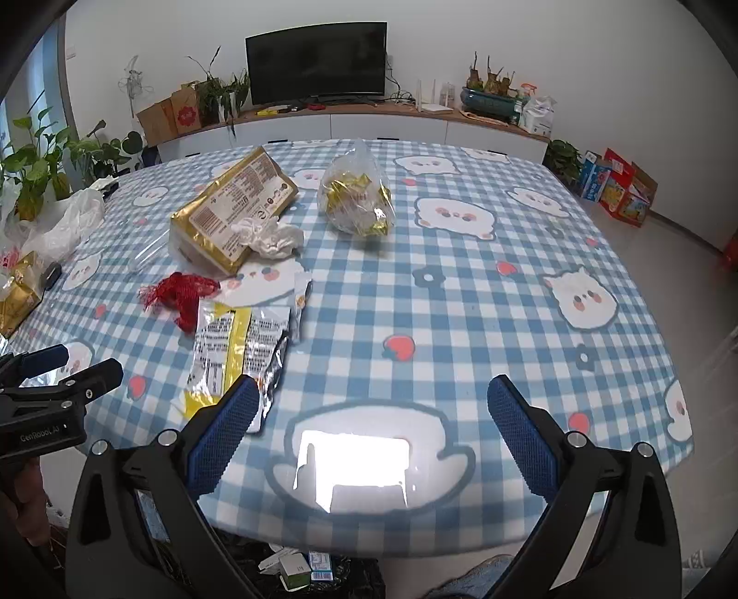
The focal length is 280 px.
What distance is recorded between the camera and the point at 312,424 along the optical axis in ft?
0.553

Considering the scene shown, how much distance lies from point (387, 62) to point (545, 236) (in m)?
1.398

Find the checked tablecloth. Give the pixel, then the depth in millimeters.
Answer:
[485,322], 224 millimeters

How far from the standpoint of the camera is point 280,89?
1137 millimetres

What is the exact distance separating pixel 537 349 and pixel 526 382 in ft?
0.112

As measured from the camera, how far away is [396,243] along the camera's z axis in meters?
0.287

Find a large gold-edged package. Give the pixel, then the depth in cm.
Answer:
(230, 214), 24.7 cm

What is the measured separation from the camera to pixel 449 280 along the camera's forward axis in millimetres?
254

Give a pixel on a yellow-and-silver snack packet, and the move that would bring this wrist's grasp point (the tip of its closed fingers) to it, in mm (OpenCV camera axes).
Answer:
(230, 355), offset (-103, 2, 48)

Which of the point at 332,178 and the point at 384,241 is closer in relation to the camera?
the point at 332,178

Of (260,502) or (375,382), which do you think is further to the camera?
(375,382)

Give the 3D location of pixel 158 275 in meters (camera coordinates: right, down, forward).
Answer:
(-0.247, -0.028, 0.252)

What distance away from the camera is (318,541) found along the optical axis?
0.118m

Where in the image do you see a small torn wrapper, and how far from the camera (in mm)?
(302, 290), 226 mm

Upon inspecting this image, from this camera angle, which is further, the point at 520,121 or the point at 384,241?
the point at 520,121

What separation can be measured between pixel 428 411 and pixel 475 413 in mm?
33

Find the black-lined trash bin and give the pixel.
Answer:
(304, 569)

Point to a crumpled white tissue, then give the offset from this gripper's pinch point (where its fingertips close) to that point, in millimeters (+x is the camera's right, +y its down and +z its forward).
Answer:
(272,237), offset (-98, -95, 120)

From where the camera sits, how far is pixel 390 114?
1147mm

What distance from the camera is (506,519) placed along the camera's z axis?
0.409 feet

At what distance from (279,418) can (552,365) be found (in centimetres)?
21.2

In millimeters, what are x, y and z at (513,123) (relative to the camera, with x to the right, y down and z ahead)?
(739, -954, 1183)

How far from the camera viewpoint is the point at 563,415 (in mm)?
168
